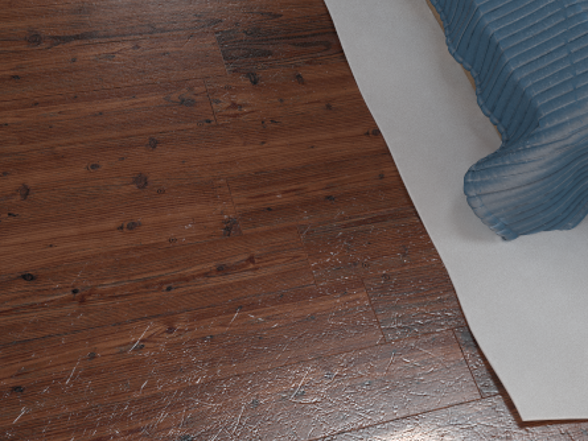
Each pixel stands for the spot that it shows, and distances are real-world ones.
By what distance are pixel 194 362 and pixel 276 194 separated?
1.22 ft

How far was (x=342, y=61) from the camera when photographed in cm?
240

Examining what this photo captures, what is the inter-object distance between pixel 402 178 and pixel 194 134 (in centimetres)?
40

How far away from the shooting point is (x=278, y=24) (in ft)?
8.05

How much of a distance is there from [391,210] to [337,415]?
1.40 feet

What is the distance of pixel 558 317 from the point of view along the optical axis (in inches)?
78.7

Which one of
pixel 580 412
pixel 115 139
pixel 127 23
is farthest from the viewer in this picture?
pixel 127 23

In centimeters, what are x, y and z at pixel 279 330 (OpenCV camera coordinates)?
(-2, 17, 196)

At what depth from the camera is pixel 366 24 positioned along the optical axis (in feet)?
8.05

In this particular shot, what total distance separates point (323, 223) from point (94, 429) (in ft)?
1.73

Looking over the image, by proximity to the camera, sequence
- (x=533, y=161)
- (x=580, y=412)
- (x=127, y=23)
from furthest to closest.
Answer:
(x=127, y=23) → (x=533, y=161) → (x=580, y=412)

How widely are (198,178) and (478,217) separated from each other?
1.68 feet

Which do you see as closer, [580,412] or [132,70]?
[580,412]

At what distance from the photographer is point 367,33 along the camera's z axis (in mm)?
2433

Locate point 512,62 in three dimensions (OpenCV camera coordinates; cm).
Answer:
(41, -29, 213)

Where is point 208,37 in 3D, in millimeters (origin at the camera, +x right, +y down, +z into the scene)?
(-180, -376, 2405)

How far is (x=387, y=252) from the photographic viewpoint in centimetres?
208

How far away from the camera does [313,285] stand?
2.02 m

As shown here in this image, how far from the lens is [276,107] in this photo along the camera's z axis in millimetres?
2290

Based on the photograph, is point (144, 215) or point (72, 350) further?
point (144, 215)

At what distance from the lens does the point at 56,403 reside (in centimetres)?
185

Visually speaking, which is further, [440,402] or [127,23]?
[127,23]

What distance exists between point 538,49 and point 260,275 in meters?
0.65
